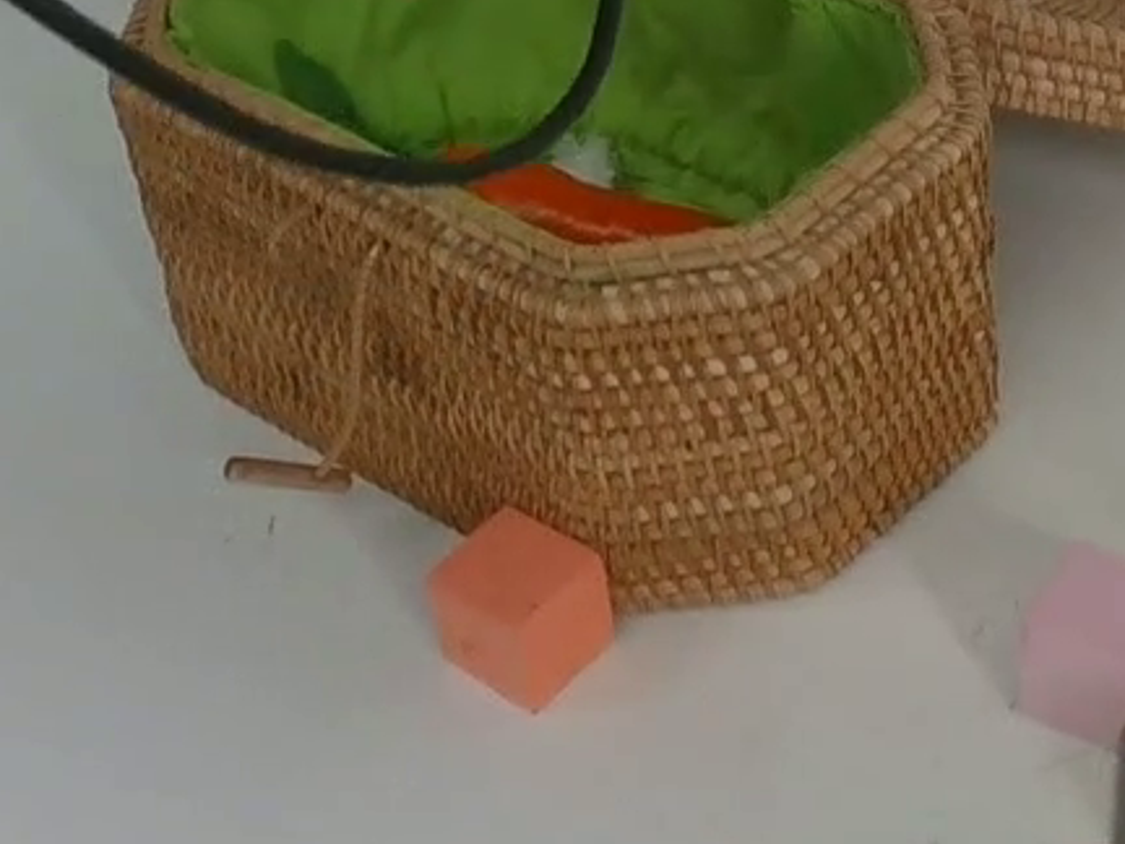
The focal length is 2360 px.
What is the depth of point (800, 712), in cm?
63.7
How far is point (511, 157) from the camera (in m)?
0.702
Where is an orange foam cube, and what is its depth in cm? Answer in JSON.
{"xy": [511, 590], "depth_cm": 63.4}
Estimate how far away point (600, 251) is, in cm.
59.9
